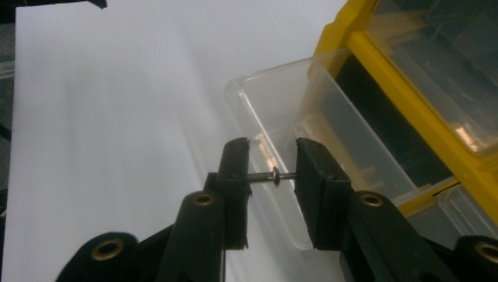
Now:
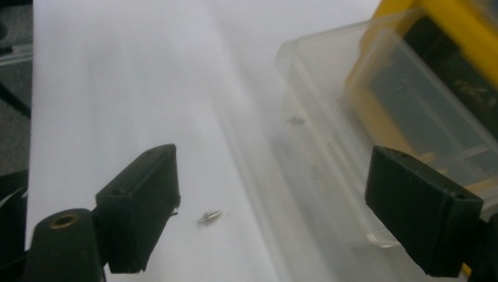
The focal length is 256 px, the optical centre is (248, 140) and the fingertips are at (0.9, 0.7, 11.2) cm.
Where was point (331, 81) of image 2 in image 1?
[285, 106]
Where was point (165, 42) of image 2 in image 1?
[140, 71]
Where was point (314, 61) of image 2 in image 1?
[264, 92]
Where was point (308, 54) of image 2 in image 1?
[256, 88]
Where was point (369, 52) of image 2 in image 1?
[311, 82]
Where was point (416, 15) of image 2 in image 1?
[345, 53]
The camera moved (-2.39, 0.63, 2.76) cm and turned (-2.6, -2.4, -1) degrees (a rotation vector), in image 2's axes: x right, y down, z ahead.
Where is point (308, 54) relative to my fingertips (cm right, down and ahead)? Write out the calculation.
In image 1: (256, 88)
Lens distortion: small
With the camera's turn undone = (256, 88) rotated by (2.6, 2.4, 1) degrees = (268, 76)
Disparity in x = 268 − 308 = -40 px
Pixels from centre = 268 − 248 = 20 px
Depth = (focal length × move right − pixels from centre × move ahead) ÷ disparity = (256 × (-2.39) − 20 × 2.76) ÷ (-40) = (-611.84 − 55.2) ÷ (-40) = -667.04 ÷ (-40) = 16.7 cm
Right of the camera = (x − centre x) × depth ÷ focal length = (308 − 248) × 16.7 ÷ 256 = 3.9 cm
Down from the camera = (y − centre y) × depth ÷ focal length = (54 − 140) × 16.7 ÷ 256 = -5.6 cm
Offset = (right, down, depth) − fingertips = (3.9, -5.6, 16.7) − (0.9, 0.7, 11.2) = (3.0, -6.3, 5.5) cm
Between the fingers? no
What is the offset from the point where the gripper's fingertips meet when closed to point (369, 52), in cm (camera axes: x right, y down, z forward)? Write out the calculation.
In image 1: (311, 82)
Lens distortion: small
With the camera's turn undone = (311, 82) rotated by (2.6, 2.4, 1) degrees = (324, 70)
Disparity in x = 324 − 369 = -45 px
Pixels from centre = 324 − 248 = 76 px
Depth = (focal length × move right − pixels from centre × move ahead) ÷ disparity = (256 × (-2.39) − 76 × 2.76) ÷ (-45) = (-611.84 − 209.76) ÷ (-45) = -821.6 ÷ (-45) = 18.3 cm
Right of the camera = (x − centre x) × depth ÷ focal length = (369 − 248) × 18.3 ÷ 256 = 8.6 cm
Down from the camera = (y − centre y) × depth ÷ focal length = (52 − 140) × 18.3 ÷ 256 = -6.3 cm
Offset = (right, down, depth) − fingertips = (8.6, -6.3, 18.3) − (0.9, 0.7, 11.2) = (7.7, -7.0, 7.1) cm
Between the fingers? no
